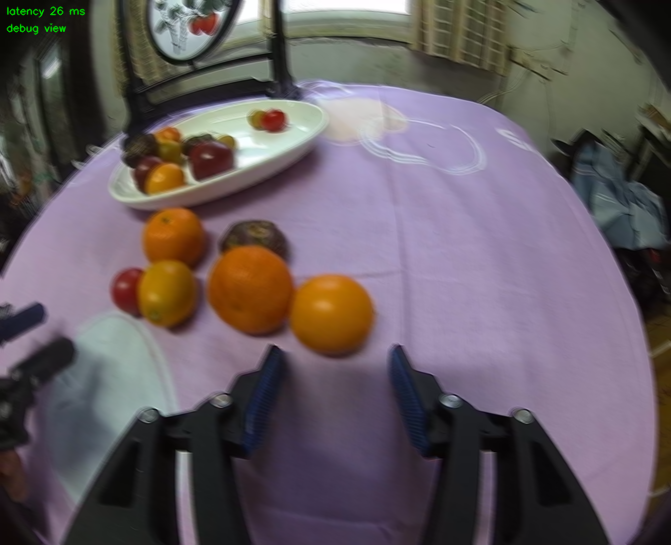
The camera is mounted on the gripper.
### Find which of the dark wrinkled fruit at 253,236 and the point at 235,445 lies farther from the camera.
dark wrinkled fruit at 253,236

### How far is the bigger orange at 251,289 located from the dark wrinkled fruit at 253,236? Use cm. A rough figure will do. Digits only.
5

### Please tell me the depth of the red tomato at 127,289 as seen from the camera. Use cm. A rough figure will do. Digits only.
12

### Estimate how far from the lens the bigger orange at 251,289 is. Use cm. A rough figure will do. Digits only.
11

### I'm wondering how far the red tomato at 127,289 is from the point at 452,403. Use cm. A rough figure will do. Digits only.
18

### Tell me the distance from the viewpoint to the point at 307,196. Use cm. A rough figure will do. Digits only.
20

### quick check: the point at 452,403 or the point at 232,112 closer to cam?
point at 452,403

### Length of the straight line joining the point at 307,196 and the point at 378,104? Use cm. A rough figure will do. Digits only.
24

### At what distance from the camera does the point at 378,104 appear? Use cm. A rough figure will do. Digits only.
31

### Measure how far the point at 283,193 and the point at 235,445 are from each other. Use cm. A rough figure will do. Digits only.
19

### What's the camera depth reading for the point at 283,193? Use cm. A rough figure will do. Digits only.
20

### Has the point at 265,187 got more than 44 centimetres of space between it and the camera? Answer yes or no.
No.

